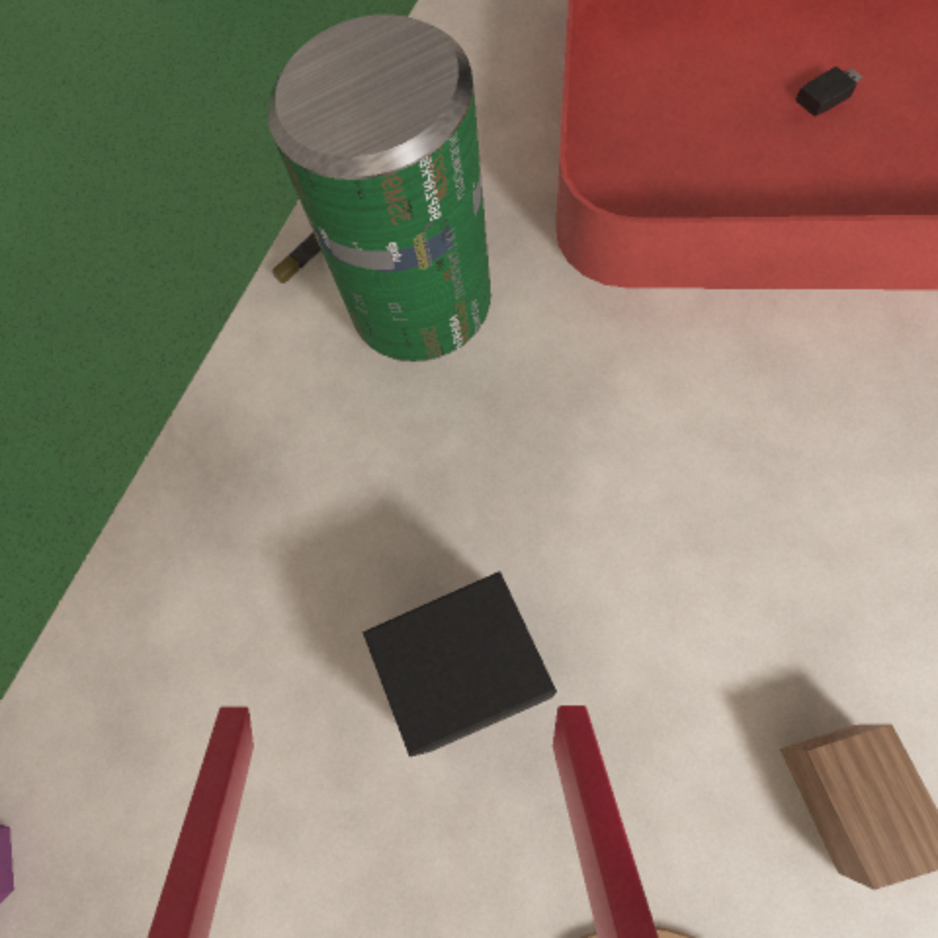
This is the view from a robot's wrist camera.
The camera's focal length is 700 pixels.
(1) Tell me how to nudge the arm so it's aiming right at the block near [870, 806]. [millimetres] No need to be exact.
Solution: 141 millimetres to the right; 74 millimetres down
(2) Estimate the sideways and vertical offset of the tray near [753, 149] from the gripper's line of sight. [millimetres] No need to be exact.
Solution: 163 millimetres to the right; 100 millimetres up
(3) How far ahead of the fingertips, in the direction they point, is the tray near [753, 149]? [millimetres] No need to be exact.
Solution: roughly 252 millimetres
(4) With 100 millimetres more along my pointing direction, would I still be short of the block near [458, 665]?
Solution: no
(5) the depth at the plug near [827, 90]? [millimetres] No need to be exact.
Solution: roughly 321 millimetres
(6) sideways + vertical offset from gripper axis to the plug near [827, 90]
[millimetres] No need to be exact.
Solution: 195 millimetres to the right; 125 millimetres up
